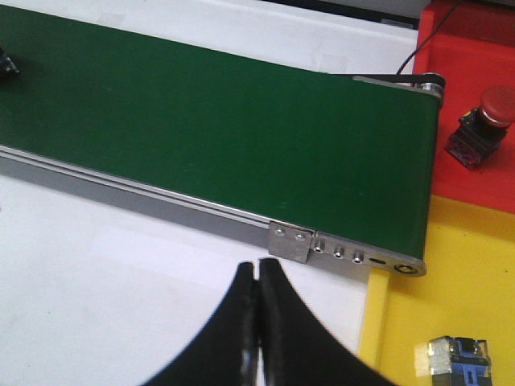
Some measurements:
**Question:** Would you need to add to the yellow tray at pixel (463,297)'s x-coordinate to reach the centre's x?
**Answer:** no

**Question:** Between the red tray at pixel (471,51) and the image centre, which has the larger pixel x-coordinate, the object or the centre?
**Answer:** the object

